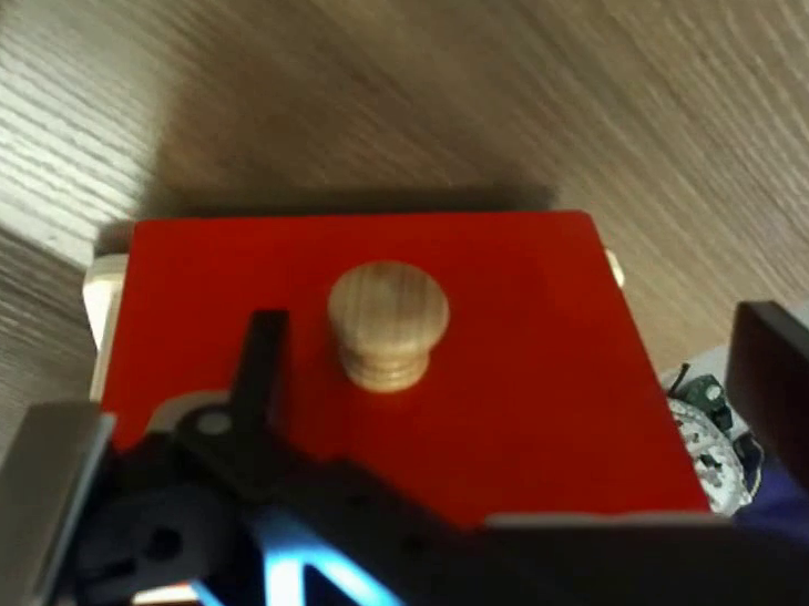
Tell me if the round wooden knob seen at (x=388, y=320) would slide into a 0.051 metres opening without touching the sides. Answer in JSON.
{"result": true}
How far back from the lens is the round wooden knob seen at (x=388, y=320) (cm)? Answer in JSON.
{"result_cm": 16.0}
